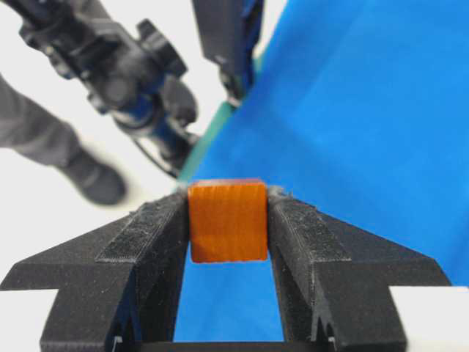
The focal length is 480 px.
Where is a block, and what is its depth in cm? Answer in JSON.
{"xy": [227, 220], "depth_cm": 15.4}
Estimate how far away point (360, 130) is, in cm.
42.3
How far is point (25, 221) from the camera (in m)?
1.41
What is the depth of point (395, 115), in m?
0.42
